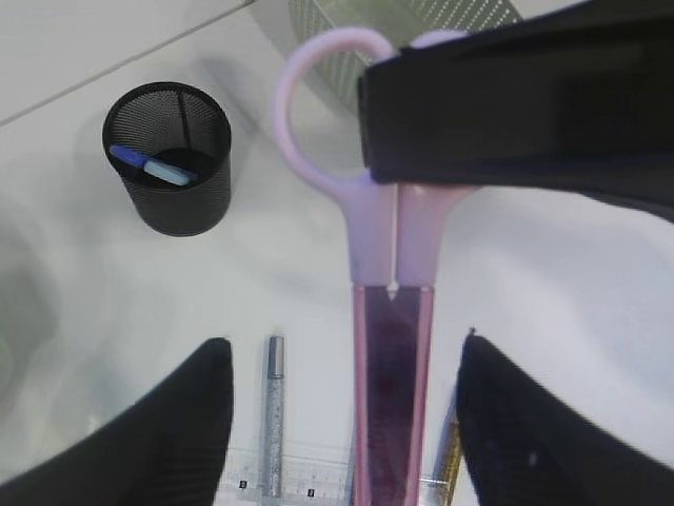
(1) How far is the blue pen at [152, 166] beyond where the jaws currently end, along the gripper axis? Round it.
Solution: Close to 0.23 meters.
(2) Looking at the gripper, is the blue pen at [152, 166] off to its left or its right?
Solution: That's left.
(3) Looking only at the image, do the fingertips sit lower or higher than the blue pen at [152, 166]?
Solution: The fingertips are lower in the image.
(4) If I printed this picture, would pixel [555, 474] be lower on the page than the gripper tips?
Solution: Yes.
